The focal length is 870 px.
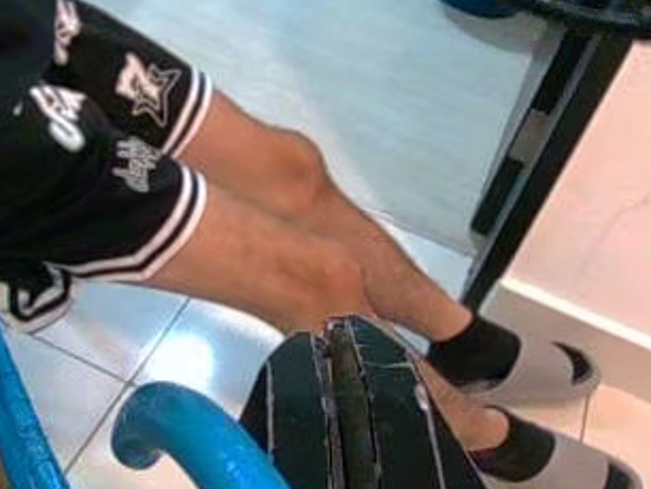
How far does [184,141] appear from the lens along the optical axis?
0.79 meters

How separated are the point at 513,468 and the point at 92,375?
22.29 inches

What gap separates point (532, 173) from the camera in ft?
3.83

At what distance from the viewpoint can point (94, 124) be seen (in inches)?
25.26

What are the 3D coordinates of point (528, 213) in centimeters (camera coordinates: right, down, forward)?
(27.4, -4.2, 120.3)

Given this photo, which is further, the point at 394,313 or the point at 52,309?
the point at 394,313

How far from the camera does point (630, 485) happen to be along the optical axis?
3.632 feet

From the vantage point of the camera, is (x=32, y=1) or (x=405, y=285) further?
(x=405, y=285)

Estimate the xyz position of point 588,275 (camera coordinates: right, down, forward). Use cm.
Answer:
(35.8, 4.3, 121.7)

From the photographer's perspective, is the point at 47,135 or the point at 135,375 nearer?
the point at 47,135

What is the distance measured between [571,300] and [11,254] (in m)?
0.86

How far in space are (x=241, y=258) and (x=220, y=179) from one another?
0.13 meters

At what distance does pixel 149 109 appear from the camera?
765mm

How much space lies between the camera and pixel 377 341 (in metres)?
0.09

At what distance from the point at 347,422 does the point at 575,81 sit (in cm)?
106.3

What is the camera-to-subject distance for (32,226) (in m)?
0.61

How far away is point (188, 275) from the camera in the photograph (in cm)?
68.8
